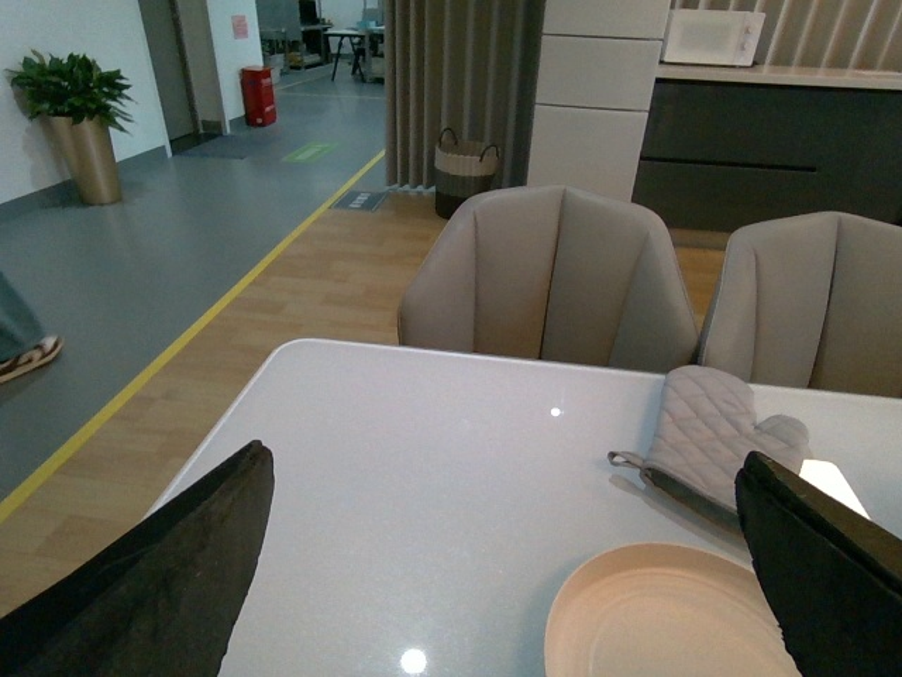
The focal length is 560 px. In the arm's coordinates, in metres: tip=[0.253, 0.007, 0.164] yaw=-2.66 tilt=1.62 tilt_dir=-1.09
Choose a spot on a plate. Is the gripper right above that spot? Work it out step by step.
Plate: at (646, 610)
Going straight down, the gripper lands: below the image
Offset right in the image ≈ 0.160 m
Offset up in the image ≈ 0.222 m
Image right, in the arm's axes = (cos(yaw), sin(yaw)) = (cos(-2.66), sin(-2.66)) = (-0.886, -0.463)
Image up, in the arm's axes = (-sin(yaw), cos(yaw)) = (0.463, -0.886)
Move = offset right · image right + offset up · image up = 0.160 · (-0.886, -0.463) + 0.222 · (0.463, -0.886) = (-0.039, -0.271) m
Target = tip + move = (0.253, 0.007) + (-0.039, -0.271) = (0.214, -0.264) m
Distance to move = √((-0.039)² + (-0.271)²) = 0.274 m
Lined up (within 0.02 m)? 0.274 ≥ 0.02, so no
